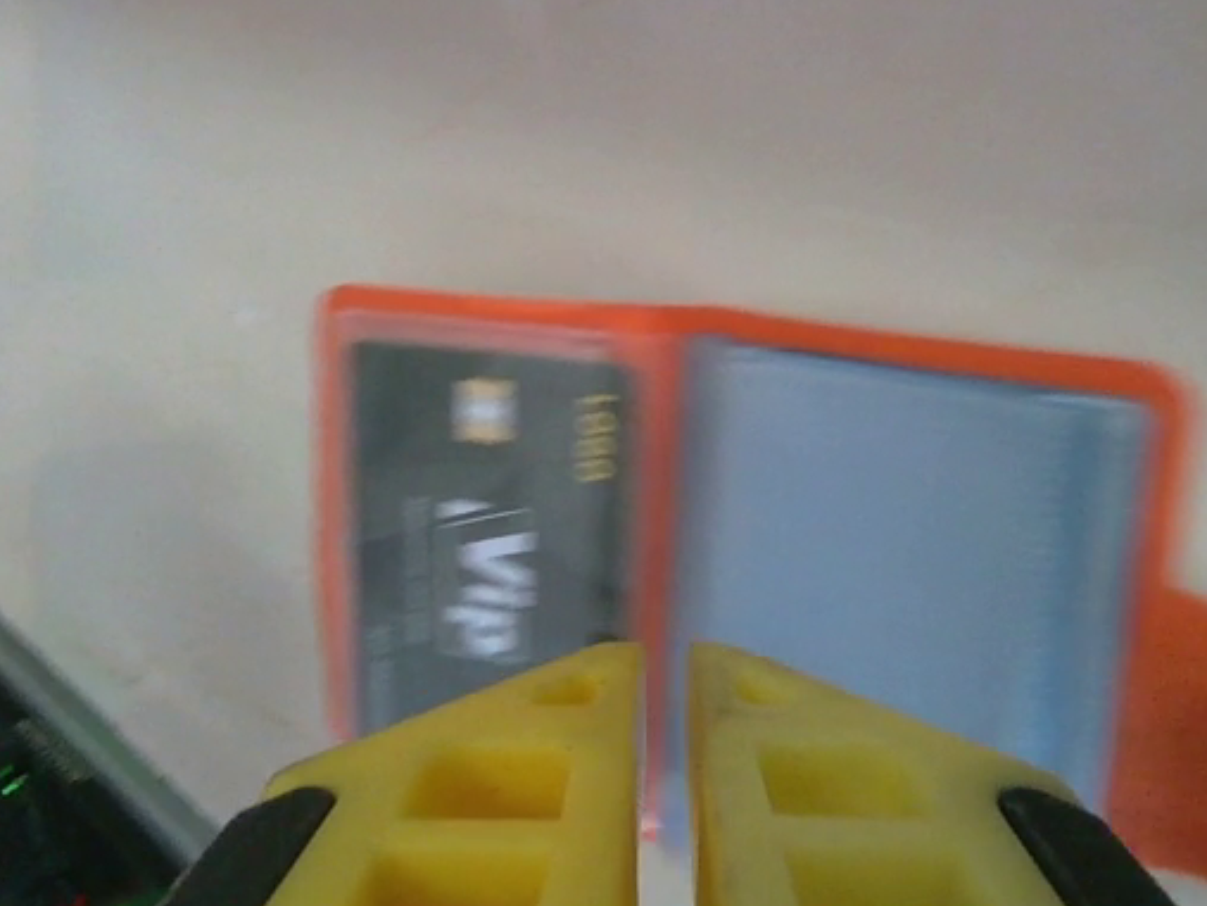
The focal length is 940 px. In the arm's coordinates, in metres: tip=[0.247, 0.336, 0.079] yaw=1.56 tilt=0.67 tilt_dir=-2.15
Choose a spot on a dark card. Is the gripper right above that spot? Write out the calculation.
Dark card: pixel (478, 519)
Spot straight below the gripper: (885, 528)
Error right in the picture ≈ -0.069 m
Error up in the picture ≈ -0.006 m
Picture right, in the arm's axes = (cos(yaw), sin(yaw)) = (cos(1.56), sin(1.56)) = (0.011, 1.000)
Picture up, in the arm's axes = (-sin(yaw), cos(yaw)) = (-1.000, 0.011)
Move = error right * picture right + error up * picture up = -0.069 * (0.011, 1.000) + (-0.006) * (-1.000, 0.011) = (0.005, -0.069) m
Goal = tip + move = (0.247, 0.336) + (0.005, -0.069) = (0.252, 0.267) m
Length of the move = sqrt(0.005^2 + (-0.069)^2) = 0.069 m
Lined up (within 0.02 m)? 0.069 >= 0.02, so no
